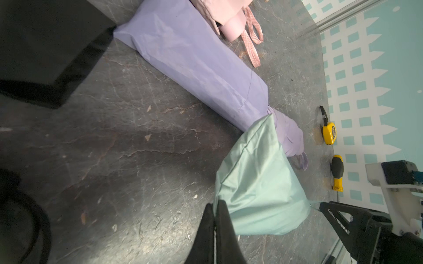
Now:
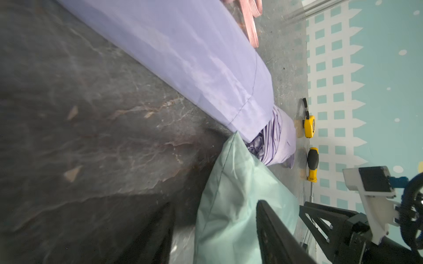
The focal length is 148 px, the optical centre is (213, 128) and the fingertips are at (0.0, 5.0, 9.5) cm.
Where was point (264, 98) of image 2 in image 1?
[258, 102]
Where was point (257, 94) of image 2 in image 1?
[251, 99]
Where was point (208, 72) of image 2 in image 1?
[215, 86]
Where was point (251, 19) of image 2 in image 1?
[252, 46]
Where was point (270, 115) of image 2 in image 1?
[265, 114]
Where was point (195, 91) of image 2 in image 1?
[208, 98]
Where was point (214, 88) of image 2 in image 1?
[219, 96]
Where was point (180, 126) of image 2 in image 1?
[200, 120]
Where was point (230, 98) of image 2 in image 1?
[231, 101]
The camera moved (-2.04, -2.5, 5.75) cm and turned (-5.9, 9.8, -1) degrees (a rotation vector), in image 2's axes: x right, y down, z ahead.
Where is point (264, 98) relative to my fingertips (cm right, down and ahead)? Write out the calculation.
In image 1: (258, 102)
Lens distortion: small
Corrected for the turn = (258, 102) rotated by (5.9, -9.8, 1) degrees = (233, 88)
Parallax in x = 233 − 264 = -31 px
Pixels from centre = 233 − 213 = 20 px
Depth = (focal length × move right − pixels from centre × move ahead) / parallax = (148 × (-2.04) − 20 × 5.75) / (-31) = (-301.92 − 115) / (-31) = -416.92 / (-31) = 13.4 cm
Right of the camera ≈ 4.6 cm
Down from the camera ≈ -2.5 cm
Offset = (right, down, depth) − fingertips = (4.6, -2.5, 13.4) − (0.0, 5.0, 9.5) = (4.6, -7.5, 3.9) cm
Is that point where the fingertips would close? no
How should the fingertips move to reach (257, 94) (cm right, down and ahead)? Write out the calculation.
In image 1: (251, 99)
Lens distortion: small
Corrected for the turn = (251, 99) rotated by (5.9, -9.8, 1) degrees = (226, 84)
Parallax in x = 226 − 257 = -31 px
Pixels from centre = 226 − 213 = 13 px
Depth = (focal length × move right − pixels from centre × move ahead) / parallax = (148 × (-2.04) − 13 × 5.75) / (-31) = (-301.92 − 74.75) / (-31) = -376.67 / (-31) = 12.2 cm
Right of the camera ≈ 3.6 cm
Down from the camera ≈ -2.6 cm
Offset = (right, down, depth) − fingertips = (3.6, -2.6, 12.2) − (0.0, 5.0, 9.5) = (3.6, -7.6, 2.7) cm
Is that point where the fingertips would close? no
